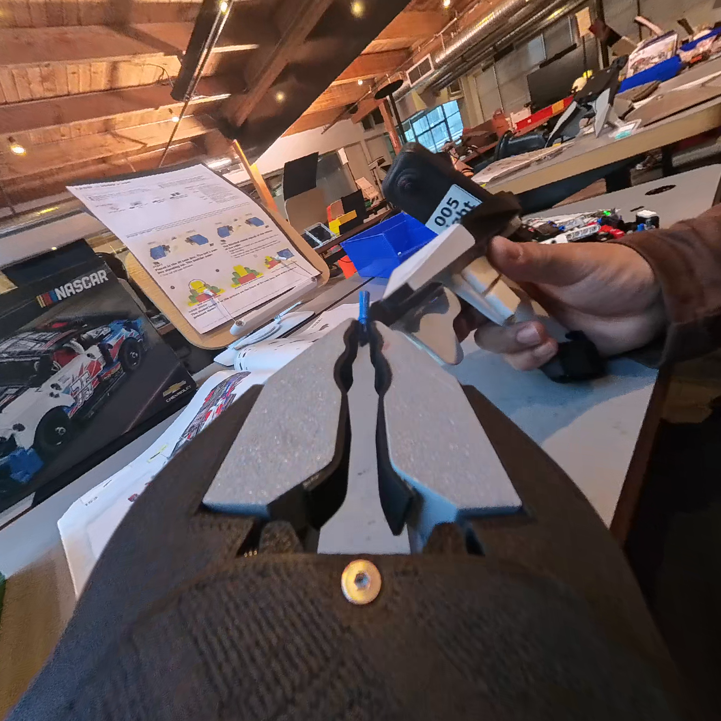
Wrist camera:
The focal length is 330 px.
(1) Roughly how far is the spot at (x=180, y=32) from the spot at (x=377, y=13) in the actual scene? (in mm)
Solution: 2342
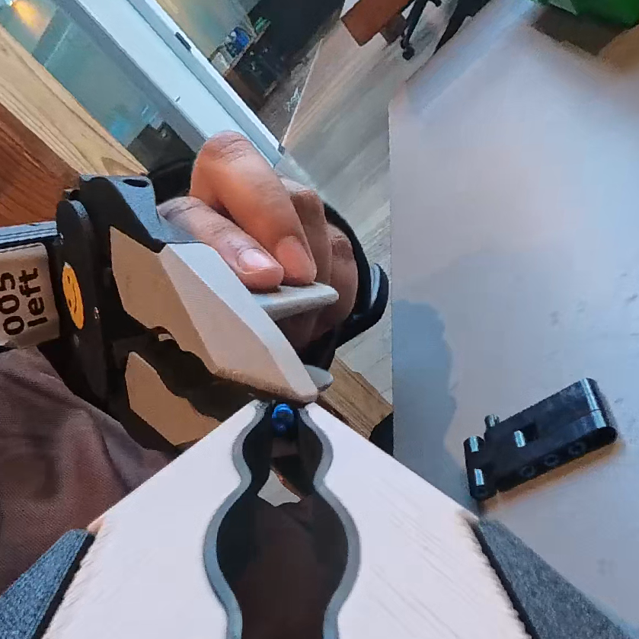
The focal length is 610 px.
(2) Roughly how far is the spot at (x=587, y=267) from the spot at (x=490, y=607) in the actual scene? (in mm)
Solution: 202
